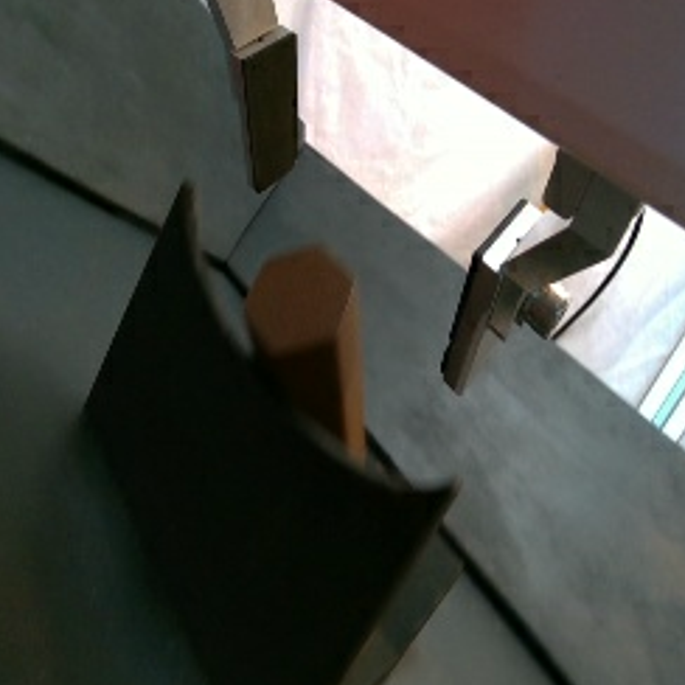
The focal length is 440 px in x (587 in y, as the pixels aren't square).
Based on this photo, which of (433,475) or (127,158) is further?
(127,158)

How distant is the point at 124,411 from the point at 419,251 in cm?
37.8

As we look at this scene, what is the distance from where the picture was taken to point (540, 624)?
0.28 metres

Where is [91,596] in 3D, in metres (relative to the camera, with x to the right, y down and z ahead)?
(-0.066, 0.050, 0.112)

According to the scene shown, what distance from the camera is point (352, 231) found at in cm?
49.4

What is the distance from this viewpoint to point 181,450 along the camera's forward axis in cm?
13.6

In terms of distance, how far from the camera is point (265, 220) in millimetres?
497

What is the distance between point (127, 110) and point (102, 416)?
280 mm

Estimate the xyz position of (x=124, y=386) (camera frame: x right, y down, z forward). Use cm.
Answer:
(-7.7, 1.2, 15.3)

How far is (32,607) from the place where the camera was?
10.0 cm

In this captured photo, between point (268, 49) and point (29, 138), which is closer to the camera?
point (268, 49)

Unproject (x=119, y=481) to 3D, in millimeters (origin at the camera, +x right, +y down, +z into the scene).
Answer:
(-77, 36, 148)

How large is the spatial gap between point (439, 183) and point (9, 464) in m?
0.57

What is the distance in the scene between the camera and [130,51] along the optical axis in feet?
1.21

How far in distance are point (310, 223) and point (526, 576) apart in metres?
0.34

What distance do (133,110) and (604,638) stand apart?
18.04 inches

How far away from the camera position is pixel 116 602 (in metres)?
0.12

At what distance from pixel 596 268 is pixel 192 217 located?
0.51 metres

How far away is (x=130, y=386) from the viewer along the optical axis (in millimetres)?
152

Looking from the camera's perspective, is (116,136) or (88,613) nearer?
(88,613)

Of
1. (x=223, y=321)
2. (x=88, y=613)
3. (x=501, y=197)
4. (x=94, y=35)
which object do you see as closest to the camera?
(x=88, y=613)

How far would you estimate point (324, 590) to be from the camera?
0.351ft

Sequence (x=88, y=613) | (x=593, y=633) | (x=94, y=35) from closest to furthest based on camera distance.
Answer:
(x=88, y=613), (x=593, y=633), (x=94, y=35)
